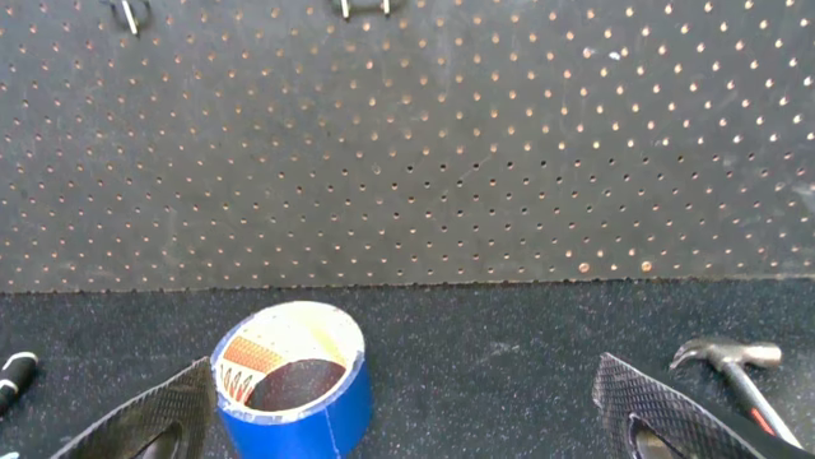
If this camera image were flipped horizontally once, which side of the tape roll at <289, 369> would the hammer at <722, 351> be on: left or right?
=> Left.
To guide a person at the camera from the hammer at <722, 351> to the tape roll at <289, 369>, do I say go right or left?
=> Left.
